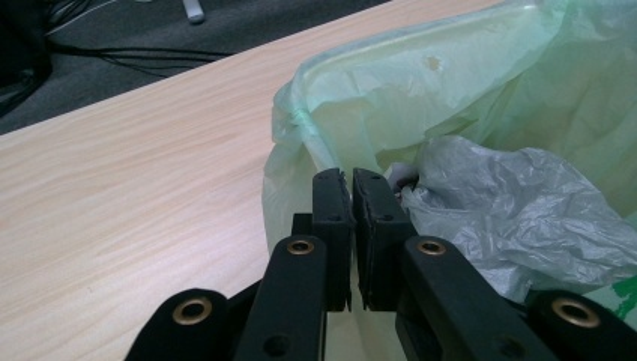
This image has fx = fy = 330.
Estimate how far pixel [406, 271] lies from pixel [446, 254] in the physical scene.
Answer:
1 centimeter
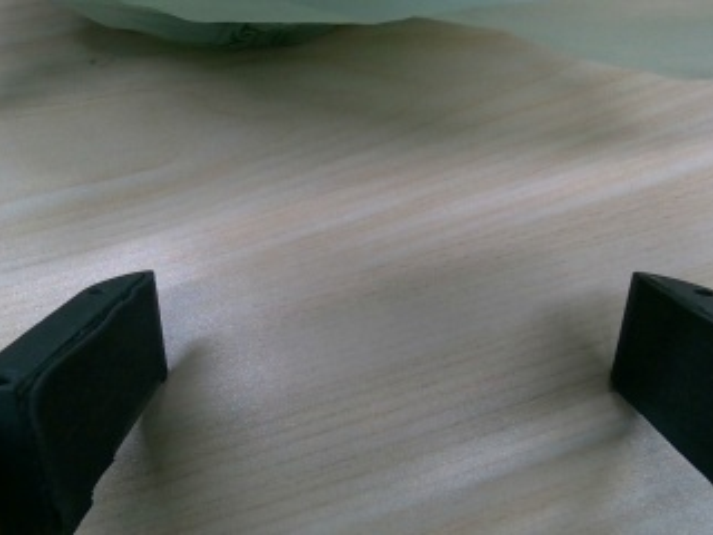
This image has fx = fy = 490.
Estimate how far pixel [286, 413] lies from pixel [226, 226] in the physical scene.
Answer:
5 centimeters
